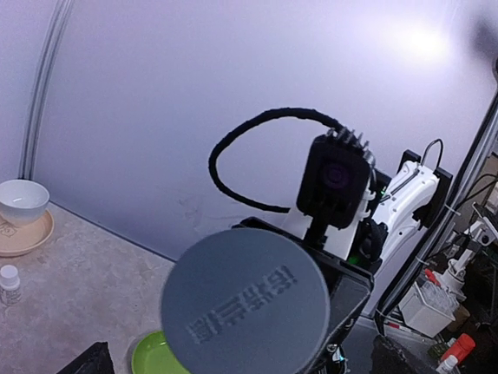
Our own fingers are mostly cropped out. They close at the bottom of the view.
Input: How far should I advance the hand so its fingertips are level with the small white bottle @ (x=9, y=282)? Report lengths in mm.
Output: 205 millimetres
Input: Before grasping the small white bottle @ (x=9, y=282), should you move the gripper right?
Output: No
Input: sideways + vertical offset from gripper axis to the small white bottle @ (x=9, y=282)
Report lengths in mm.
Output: 332 millimetres to the left; 162 millimetres down
